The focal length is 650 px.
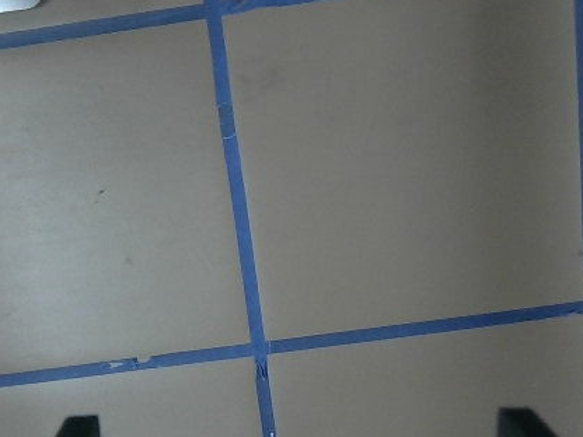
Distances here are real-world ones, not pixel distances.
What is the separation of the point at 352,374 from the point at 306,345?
0.136 ft

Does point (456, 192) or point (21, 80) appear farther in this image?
point (456, 192)

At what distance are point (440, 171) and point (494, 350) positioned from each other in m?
0.141

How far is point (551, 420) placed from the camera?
50.7 centimetres

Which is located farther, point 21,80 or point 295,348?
point 295,348

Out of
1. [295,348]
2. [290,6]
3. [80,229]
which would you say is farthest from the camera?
[295,348]

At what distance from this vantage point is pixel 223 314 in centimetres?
47.3

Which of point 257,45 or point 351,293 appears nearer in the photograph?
point 257,45

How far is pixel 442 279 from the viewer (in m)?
0.475

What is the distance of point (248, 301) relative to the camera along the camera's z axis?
0.472 metres

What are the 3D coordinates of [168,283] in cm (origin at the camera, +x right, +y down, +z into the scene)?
(-8.8, 4.7, 46.6)

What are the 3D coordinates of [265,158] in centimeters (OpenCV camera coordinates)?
(-1.8, -4.1, 44.8)

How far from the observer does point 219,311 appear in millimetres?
473

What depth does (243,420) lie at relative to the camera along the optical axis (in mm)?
494

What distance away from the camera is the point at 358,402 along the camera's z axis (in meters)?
0.495

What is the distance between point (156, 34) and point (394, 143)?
0.580 feet

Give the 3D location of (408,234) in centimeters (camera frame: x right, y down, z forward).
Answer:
(8.2, 1.1, 46.6)

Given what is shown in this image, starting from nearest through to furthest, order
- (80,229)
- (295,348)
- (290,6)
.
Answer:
(290,6) < (80,229) < (295,348)

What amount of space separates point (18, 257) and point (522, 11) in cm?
38.3

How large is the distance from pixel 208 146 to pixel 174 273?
9.5 cm

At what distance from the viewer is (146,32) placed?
0.423 m

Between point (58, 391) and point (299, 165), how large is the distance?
0.807ft

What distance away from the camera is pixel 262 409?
1.616 feet
